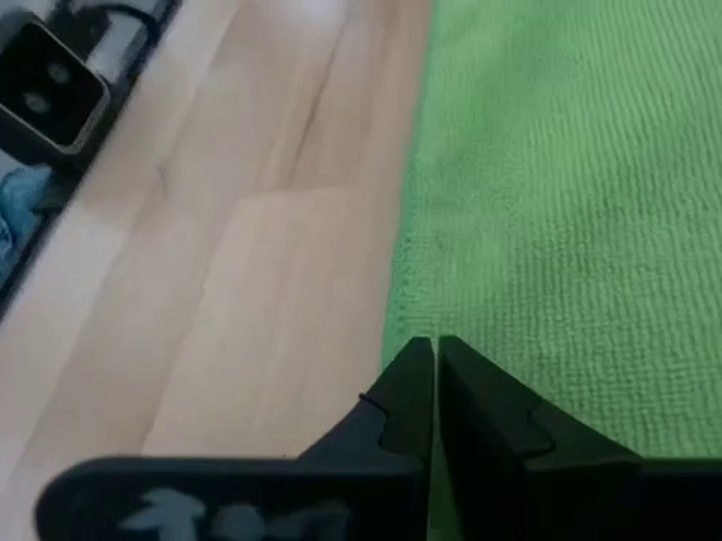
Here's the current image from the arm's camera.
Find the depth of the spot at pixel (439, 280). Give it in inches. roughly 5.1 inches
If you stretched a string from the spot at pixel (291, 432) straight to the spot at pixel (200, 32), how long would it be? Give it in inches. roughly 8.5 inches
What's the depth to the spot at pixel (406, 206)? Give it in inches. roughly 5.7 inches
